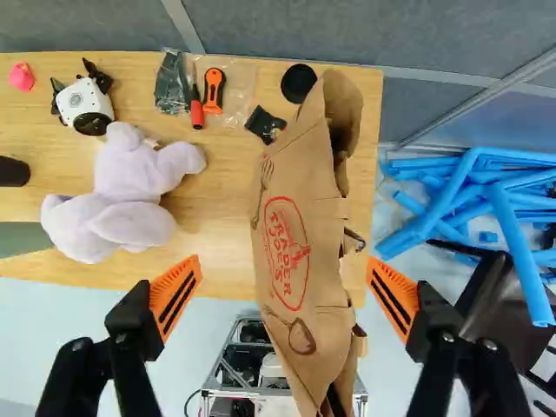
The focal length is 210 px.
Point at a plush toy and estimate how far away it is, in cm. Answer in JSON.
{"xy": [120, 215], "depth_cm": 35.5}
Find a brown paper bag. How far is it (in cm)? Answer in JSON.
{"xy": [298, 212], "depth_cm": 27.9}
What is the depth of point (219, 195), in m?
0.511
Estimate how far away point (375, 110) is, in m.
0.511
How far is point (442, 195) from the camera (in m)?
1.023
